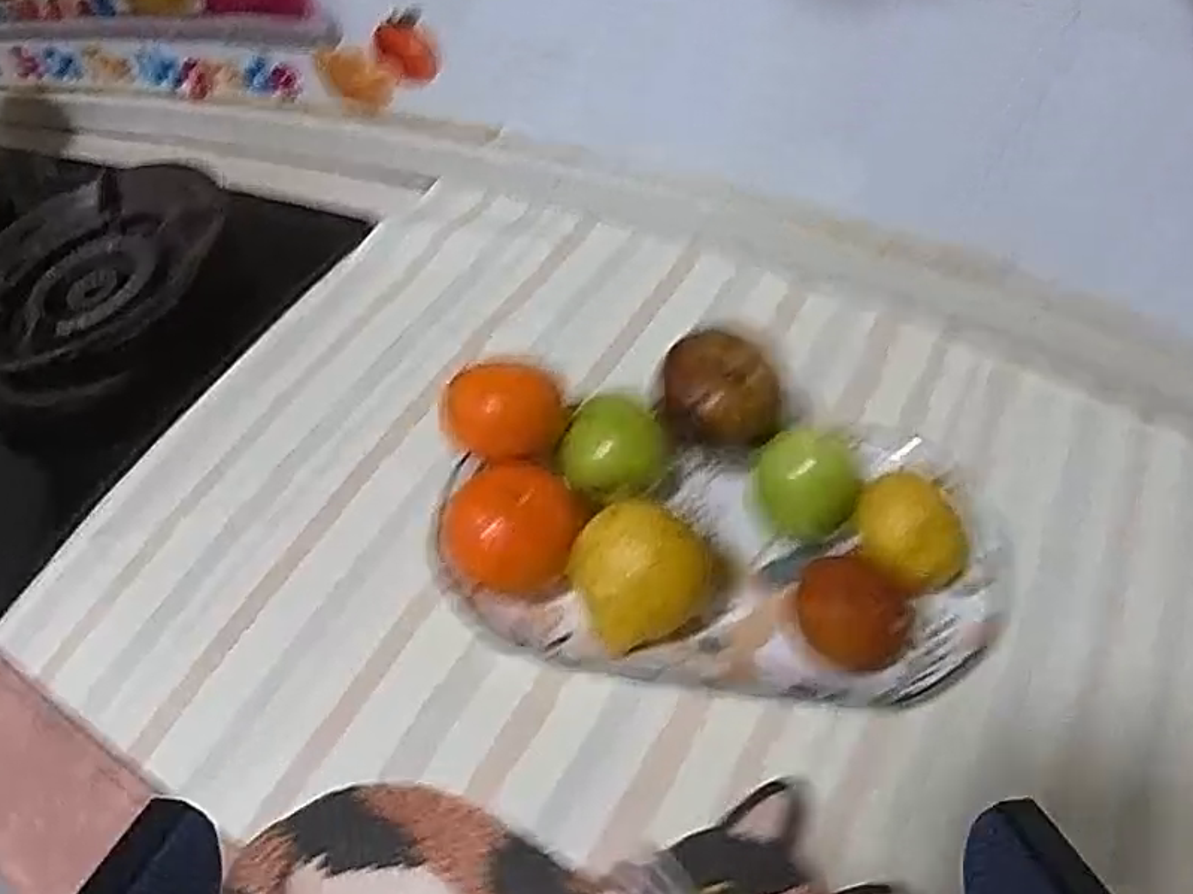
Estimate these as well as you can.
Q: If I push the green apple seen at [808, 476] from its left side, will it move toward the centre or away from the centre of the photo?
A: away from the centre
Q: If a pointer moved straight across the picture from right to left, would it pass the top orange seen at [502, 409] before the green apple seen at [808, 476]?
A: no
